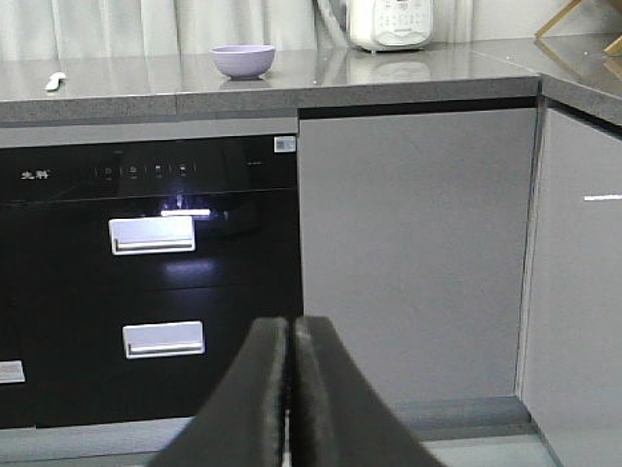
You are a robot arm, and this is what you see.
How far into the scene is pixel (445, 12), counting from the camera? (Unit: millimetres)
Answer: 1797 millimetres
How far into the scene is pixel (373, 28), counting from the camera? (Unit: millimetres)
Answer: 1609 millimetres
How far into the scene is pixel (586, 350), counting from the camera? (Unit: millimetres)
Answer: 1168 millimetres
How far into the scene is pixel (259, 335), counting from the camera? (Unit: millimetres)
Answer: 109 millimetres
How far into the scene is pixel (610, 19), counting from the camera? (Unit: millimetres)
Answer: 1842 millimetres
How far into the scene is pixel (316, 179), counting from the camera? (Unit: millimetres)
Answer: 1299 millimetres
